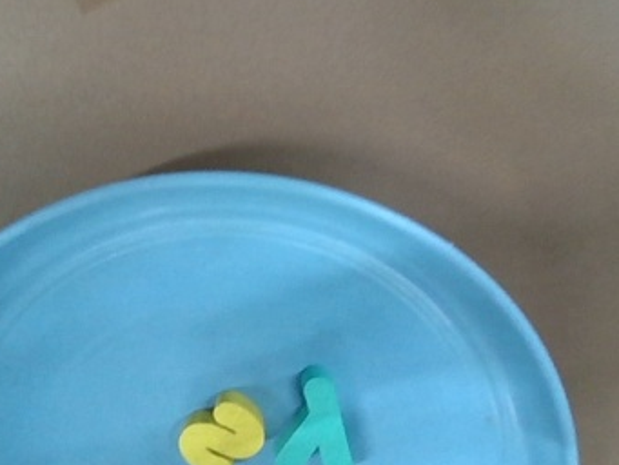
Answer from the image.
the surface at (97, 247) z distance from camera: 18.0cm
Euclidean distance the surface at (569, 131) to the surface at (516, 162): 1.6cm
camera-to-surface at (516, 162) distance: 19.2cm
